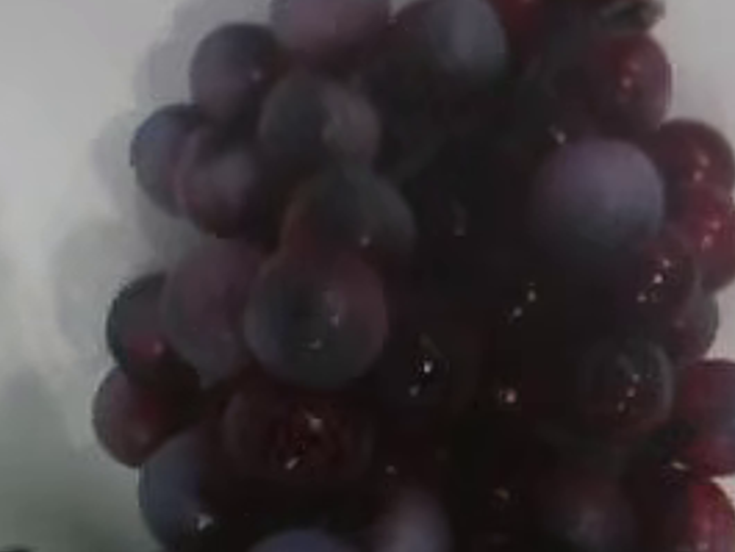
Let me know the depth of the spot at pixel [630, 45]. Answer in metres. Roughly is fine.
0.21
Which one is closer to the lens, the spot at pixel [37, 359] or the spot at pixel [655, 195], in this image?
spot at pixel [655, 195]
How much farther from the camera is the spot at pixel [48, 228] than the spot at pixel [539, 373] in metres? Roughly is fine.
0.05
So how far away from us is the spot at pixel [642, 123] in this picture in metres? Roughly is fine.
0.22
